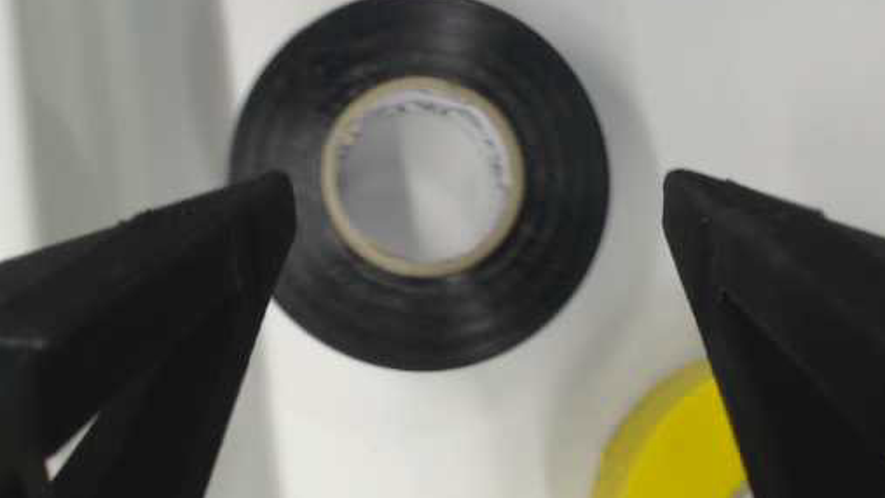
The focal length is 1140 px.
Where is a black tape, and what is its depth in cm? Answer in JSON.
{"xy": [386, 318], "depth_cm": 20.5}
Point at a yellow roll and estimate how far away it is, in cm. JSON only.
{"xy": [672, 469], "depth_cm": 21.0}
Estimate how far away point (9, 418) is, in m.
0.081
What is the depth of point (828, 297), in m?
0.099
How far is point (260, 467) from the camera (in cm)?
21.8
